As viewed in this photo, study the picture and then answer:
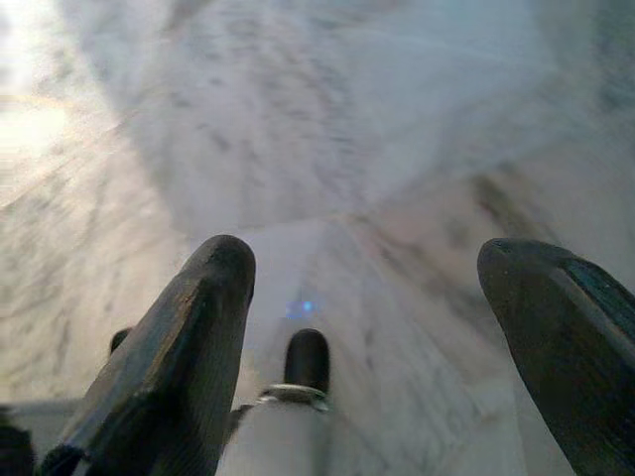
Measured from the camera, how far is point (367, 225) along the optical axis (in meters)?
0.648

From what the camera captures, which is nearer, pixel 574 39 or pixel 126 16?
pixel 126 16

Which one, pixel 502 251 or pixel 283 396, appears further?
pixel 283 396

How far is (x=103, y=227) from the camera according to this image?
66.8 cm

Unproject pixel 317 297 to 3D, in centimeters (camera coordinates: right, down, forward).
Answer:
(-0.1, 10.2, 64.4)

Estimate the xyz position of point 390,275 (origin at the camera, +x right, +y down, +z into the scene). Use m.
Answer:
(0.114, 0.065, 0.641)

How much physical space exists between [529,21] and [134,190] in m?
0.884

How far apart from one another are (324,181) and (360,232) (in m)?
0.101

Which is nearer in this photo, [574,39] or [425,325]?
[425,325]

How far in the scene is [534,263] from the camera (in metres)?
0.079

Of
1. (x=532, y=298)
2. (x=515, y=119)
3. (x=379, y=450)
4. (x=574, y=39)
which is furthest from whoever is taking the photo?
(x=574, y=39)

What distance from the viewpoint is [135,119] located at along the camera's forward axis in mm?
685

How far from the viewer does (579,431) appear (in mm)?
68

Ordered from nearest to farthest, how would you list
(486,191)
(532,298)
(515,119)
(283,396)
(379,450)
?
(532,298) → (283,396) → (379,450) → (486,191) → (515,119)

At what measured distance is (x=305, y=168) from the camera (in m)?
0.660

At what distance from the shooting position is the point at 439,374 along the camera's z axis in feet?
2.055

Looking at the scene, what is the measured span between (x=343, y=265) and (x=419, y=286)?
124mm

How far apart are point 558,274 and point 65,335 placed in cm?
75.7

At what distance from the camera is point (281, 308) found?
646 mm

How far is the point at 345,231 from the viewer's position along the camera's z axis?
0.649 meters

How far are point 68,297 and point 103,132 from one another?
0.283 m

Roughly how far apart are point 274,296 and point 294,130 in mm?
274

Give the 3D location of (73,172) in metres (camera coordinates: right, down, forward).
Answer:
(-0.417, -0.107, 0.680)
